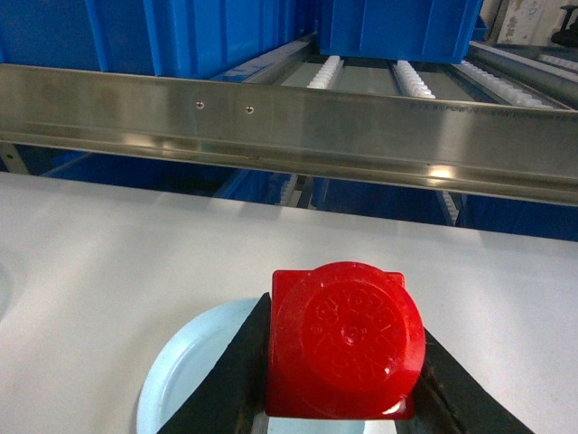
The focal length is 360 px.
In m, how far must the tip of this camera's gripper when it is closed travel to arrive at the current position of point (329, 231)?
0.377

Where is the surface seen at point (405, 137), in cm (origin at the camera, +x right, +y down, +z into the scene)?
(11.7, -9.2, 38.4)

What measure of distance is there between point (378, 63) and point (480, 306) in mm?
632

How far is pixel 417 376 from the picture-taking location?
0.227 feet

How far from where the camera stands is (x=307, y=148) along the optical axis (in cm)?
41.0

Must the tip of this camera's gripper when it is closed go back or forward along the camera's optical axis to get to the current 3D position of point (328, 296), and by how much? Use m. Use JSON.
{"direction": "back", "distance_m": 0.030}

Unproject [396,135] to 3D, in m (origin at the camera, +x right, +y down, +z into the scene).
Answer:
(0.107, -0.095, 0.383)

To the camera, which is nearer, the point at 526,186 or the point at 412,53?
the point at 526,186

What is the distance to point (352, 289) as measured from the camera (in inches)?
2.80

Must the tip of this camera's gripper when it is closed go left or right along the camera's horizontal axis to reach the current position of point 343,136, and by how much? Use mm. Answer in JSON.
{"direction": "right", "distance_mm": 44}

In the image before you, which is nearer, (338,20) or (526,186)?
(526,186)

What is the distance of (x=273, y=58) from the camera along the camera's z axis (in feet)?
1.880

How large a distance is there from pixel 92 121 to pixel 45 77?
0.210 feet

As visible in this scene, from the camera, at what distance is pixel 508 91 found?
1.926 feet

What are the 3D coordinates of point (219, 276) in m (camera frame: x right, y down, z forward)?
(-0.087, 0.059, 0.415)

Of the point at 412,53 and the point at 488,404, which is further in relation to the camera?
the point at 412,53

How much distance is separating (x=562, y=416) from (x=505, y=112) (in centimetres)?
27.7

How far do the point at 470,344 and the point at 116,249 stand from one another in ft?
1.352

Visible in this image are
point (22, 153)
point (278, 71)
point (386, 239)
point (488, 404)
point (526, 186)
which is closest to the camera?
point (488, 404)

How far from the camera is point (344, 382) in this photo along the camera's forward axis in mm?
63

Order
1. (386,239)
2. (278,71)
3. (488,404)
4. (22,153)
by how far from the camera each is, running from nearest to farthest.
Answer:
1. (488,404)
2. (386,239)
3. (278,71)
4. (22,153)

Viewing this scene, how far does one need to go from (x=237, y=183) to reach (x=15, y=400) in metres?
0.484

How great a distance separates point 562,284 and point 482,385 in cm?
18.6

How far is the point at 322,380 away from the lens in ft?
0.207

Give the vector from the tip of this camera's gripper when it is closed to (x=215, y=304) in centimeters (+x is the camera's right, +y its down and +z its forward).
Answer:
(-9.4, 6.2, 28.3)

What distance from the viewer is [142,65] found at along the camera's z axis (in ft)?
1.295

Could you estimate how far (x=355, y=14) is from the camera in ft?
2.506
